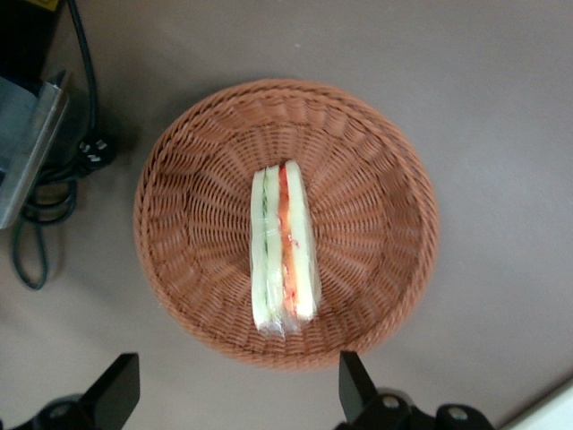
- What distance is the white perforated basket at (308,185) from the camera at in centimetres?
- I can't spot any white perforated basket.
- Is the camera more than 60 centimeters away from the spot at pixel (364,91)?
- Nope.
- Can the camera see the sandwich right now?
- Yep.
- Is the spot at pixel (489,326) less than 50 centimeters out from the lens?
- Yep.
